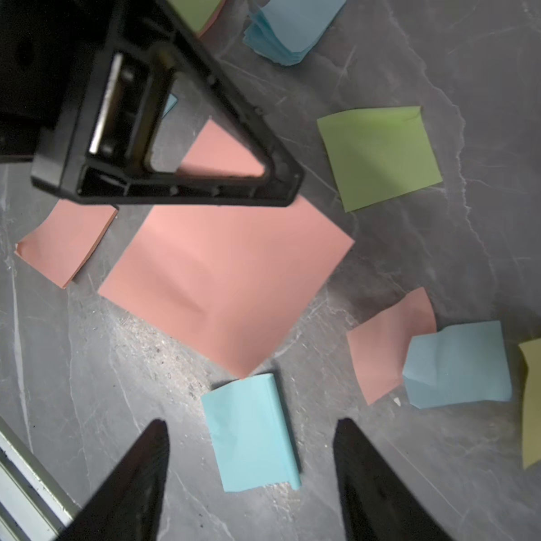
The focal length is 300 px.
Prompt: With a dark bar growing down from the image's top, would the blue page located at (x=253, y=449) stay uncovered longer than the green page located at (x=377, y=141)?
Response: Yes

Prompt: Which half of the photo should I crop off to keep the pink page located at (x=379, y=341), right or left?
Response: Left

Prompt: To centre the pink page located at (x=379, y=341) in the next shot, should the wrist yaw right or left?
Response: Right

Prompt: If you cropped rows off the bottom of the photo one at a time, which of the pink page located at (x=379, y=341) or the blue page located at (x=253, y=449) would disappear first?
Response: The blue page

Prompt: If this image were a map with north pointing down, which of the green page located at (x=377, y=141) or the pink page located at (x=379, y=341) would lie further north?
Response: The pink page

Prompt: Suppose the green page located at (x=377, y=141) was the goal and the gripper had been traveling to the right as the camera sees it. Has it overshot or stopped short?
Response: Stopped short

